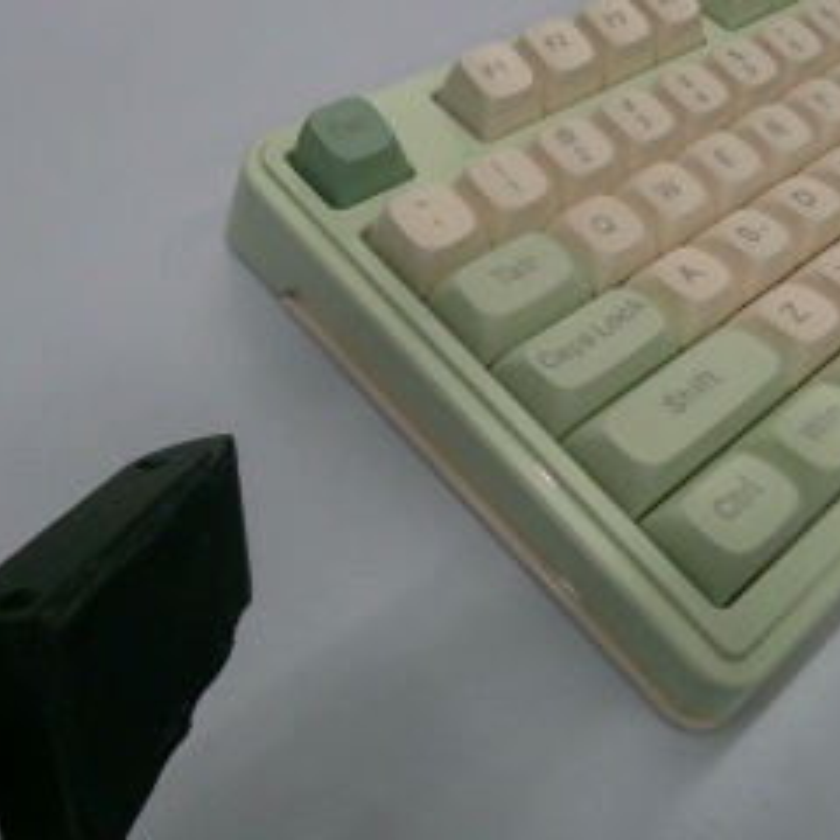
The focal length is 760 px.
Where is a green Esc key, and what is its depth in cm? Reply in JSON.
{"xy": [348, 155], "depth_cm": 14.7}
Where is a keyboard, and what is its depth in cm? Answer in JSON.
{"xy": [722, 239], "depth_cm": 15.2}
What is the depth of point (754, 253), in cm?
14.9
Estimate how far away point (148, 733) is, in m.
0.070
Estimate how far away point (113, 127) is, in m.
0.205
